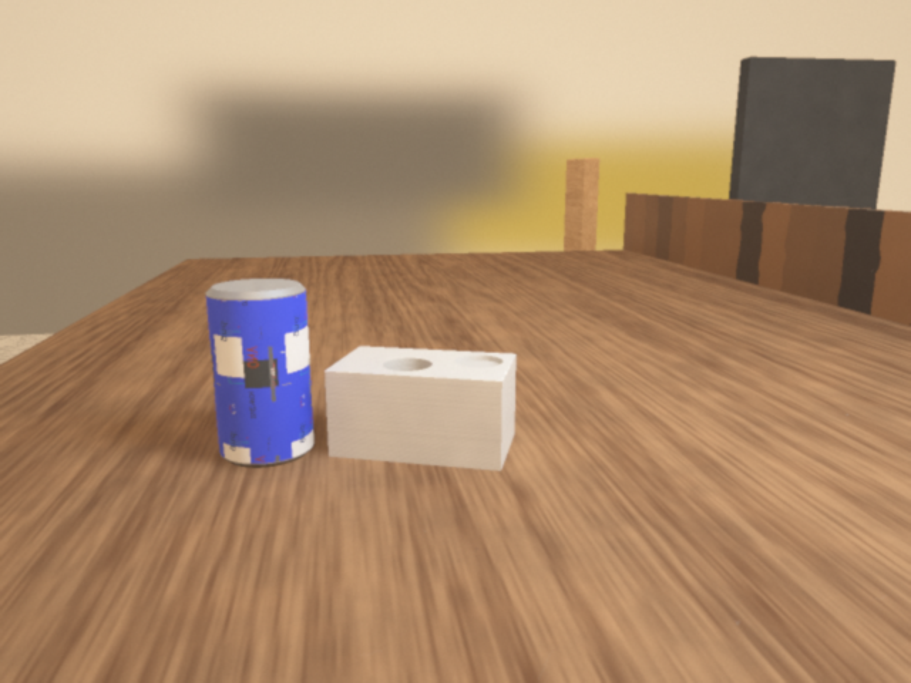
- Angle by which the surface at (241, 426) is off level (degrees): 90°
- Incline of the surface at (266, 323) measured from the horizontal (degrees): 90°
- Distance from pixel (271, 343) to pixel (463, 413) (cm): 13.5 centimetres
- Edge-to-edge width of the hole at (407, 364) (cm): 3.6 centimetres
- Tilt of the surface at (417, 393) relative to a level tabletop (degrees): 90°
